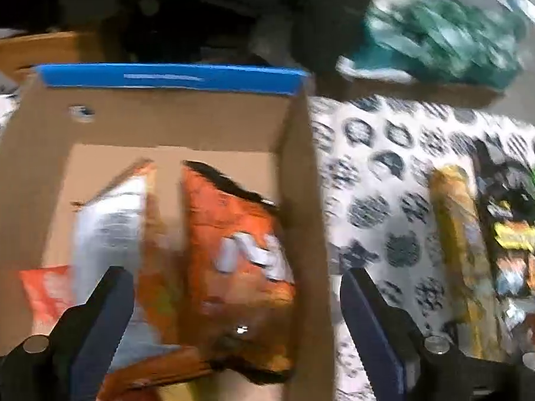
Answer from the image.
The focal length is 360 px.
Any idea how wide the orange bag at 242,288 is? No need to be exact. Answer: It measures about 7 centimeters.
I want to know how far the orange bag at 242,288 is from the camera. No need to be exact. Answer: About 22 centimeters from the camera.
